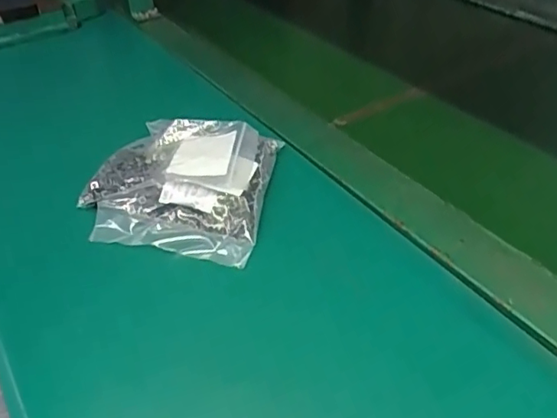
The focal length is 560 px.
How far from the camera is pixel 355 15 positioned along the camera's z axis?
1080 millimetres

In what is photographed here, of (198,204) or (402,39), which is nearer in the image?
(198,204)

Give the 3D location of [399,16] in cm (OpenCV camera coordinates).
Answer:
(23.6, -37.9, 112.6)

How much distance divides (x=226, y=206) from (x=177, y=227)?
0.142ft

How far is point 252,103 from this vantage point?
1162 millimetres

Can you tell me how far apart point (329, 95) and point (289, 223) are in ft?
2.565

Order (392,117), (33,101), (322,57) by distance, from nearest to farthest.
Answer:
(392,117) → (33,101) → (322,57)

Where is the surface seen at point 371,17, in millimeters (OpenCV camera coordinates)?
(178, -369, 1099)

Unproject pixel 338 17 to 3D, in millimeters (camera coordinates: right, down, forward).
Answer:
(136, -437, 1295)

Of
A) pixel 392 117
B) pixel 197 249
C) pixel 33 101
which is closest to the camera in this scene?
pixel 197 249

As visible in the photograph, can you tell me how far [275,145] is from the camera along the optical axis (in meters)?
0.536

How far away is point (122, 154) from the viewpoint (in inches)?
19.44

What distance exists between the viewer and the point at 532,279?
411mm

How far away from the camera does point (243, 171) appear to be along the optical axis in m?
0.466

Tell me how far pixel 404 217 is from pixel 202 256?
16.6cm

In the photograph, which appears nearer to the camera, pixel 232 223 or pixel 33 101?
pixel 232 223

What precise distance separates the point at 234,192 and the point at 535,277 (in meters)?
0.230

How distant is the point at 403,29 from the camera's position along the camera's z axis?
1.153 m

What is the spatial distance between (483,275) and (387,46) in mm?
844

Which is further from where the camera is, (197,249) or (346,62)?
(346,62)

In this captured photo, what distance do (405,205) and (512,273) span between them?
0.096 meters

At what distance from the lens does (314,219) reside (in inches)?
17.79

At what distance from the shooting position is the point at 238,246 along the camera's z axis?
0.428 metres
